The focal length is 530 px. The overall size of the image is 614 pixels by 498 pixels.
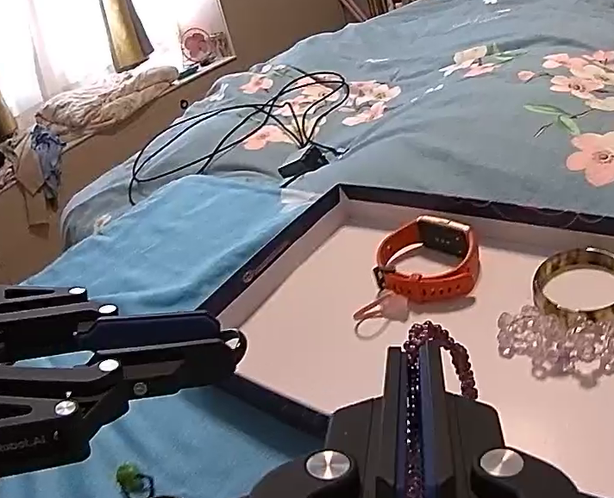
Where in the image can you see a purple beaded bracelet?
(446,357)

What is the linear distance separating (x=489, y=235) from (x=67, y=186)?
2089mm

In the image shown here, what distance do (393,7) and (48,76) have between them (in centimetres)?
170.2

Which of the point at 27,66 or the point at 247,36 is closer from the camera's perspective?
the point at 27,66

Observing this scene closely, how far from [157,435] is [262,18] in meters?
2.611

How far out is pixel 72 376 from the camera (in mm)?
166

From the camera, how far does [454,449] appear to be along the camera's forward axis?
8.5 centimetres

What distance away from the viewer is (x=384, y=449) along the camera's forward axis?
0.086 meters

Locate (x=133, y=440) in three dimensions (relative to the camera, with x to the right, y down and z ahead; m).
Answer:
(-0.109, 0.115, 0.296)

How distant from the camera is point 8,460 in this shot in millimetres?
132

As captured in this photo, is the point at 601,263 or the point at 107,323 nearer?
the point at 107,323

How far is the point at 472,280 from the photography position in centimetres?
30.8

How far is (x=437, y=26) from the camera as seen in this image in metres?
1.190

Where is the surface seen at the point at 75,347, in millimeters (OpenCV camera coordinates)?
(-104, 43, 218)

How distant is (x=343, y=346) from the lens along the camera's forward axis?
0.311 metres

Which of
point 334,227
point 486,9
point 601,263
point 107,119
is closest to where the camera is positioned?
point 601,263

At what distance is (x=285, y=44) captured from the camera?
2710 mm

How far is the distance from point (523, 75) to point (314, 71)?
62.3 cm
